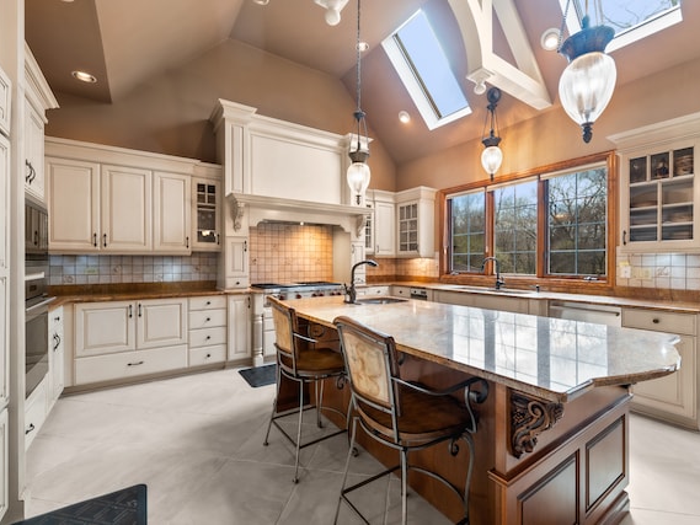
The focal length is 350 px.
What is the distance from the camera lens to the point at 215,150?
444cm

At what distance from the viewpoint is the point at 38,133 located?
2638 mm

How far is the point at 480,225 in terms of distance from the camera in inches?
191

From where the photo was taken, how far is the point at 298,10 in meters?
4.14

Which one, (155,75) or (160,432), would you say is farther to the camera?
(155,75)

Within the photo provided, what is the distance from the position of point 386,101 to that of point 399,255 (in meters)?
2.42

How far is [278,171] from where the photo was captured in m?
4.43

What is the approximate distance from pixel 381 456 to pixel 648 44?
4.10 meters

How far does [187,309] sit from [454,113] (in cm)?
426

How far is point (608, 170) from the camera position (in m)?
3.44

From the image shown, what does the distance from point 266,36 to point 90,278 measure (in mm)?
3647

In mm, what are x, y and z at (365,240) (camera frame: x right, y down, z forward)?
(257, -347, 5405)

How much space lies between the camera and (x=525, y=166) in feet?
13.7

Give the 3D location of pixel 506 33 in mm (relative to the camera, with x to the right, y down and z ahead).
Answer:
(1625, -2374, 3547)

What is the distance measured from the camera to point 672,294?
298cm

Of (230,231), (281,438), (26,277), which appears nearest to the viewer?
(26,277)

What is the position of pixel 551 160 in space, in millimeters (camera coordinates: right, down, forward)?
(2324, -1175, 3919)

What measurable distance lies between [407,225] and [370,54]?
255 centimetres

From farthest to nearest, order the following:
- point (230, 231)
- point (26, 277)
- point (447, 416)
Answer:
point (230, 231) > point (26, 277) > point (447, 416)

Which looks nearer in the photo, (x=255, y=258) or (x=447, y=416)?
(x=447, y=416)

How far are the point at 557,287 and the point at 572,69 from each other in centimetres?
285

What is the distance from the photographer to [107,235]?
3.55 m

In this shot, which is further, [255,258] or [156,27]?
[255,258]
